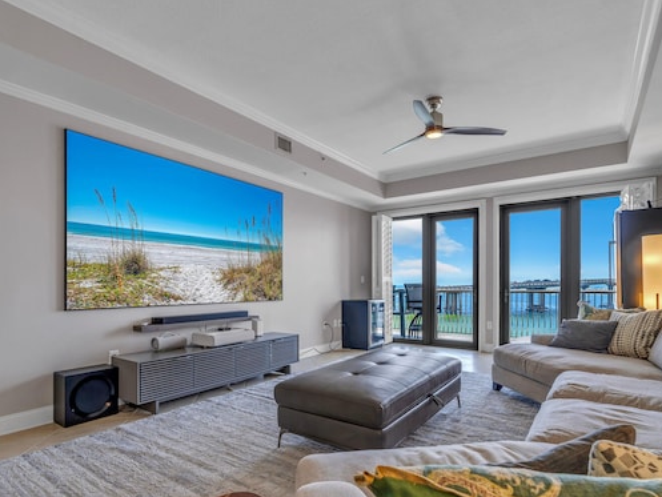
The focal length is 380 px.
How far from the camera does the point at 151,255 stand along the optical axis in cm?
355

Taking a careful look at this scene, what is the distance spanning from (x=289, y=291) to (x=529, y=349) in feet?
9.71

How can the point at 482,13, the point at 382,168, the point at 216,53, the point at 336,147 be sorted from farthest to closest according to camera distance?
the point at 382,168, the point at 336,147, the point at 216,53, the point at 482,13

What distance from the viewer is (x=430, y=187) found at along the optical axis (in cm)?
558

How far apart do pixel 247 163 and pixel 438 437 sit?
133 inches

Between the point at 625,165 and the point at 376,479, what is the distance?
17.1 feet

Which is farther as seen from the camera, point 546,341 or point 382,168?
point 382,168

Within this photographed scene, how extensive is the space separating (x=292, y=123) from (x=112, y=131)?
5.36 ft

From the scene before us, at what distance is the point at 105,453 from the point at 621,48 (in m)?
4.36

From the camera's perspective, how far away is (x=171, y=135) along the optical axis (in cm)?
360

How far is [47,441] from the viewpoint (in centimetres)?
253

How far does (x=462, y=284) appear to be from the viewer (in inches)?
241

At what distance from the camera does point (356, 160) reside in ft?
17.2

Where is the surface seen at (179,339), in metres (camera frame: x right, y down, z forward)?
(-1.41, 0.85, 3.58)

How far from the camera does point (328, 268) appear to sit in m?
5.84

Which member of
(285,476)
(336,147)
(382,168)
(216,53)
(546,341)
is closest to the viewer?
(285,476)

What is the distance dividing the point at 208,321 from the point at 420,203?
3.85 meters

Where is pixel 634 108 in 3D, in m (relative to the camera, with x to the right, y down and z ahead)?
(2.70, -1.24, 3.39)

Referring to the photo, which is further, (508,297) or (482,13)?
(508,297)

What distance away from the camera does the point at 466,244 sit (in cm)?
603

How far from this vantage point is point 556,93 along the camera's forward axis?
133 inches

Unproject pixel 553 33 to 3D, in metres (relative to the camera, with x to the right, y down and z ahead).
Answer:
(1.49, -1.43, 2.59)

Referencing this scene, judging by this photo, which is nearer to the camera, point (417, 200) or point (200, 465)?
point (200, 465)
